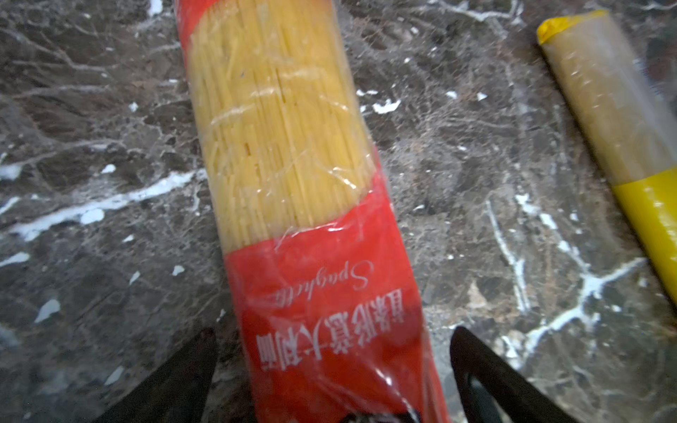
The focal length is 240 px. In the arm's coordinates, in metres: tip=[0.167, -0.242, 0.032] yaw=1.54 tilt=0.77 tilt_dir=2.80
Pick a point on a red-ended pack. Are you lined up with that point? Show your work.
Red-ended pack: at (325, 289)
Spot straight below the gripper: (329, 341)
Error right in the picture ~ -0.006 m
Error up in the picture ~ 0.019 m
Picture right, in the arm's axes = (cos(yaw), sin(yaw)) = (cos(1.54), sin(1.54)) = (0.031, 1.000)
Picture up, in the arm's axes = (-sin(yaw), cos(yaw)) = (-1.000, 0.031)
Move = error right * picture right + error up * picture up = -0.006 * (0.031, 1.000) + 0.019 * (-1.000, 0.031) = (-0.019, -0.005) m
Goal = tip + move = (0.167, -0.242) + (-0.019, -0.005) = (0.148, -0.247) m
Distance to move = sqrt((-0.019)**2 + (-0.005)**2) = 0.01965 m
Lined up (within 0.02 m)? 0.01965 < 0.02, so yes
